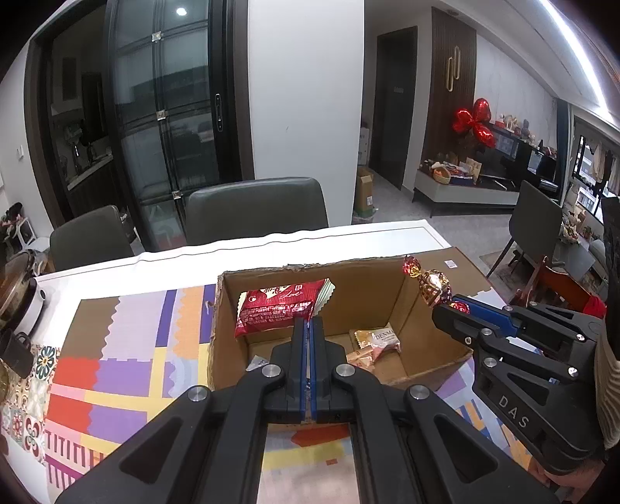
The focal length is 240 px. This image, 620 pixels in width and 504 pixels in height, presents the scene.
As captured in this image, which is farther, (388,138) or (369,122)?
(369,122)

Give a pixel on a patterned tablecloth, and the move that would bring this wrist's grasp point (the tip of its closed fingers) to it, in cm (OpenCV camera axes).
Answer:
[116,349], offset (-35.5, 12.4, 18.5)

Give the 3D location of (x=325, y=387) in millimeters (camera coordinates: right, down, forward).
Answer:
(7, 44, 78)

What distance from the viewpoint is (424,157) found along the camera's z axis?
213.2 cm

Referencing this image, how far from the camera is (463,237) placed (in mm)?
1945

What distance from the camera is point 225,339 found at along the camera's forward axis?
22.1 cm

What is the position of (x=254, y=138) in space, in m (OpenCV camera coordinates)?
(-0.271, -0.644, 1.091)

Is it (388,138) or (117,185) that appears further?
(388,138)

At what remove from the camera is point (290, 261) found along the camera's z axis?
0.51 m

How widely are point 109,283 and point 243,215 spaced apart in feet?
1.33

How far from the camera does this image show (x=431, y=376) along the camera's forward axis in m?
0.17

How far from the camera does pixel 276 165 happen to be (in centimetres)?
121.2

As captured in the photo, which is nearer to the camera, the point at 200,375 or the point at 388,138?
the point at 200,375

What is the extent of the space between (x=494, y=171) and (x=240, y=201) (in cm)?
328.0

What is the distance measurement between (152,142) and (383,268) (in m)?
1.42

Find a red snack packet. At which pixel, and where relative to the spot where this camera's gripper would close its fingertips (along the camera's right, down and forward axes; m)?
(279, 310), offset (-0.015, -0.009, 0.000)

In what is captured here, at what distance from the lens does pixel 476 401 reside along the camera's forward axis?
25.3 centimetres

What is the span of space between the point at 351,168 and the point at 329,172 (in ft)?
0.46

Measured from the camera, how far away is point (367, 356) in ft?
0.98
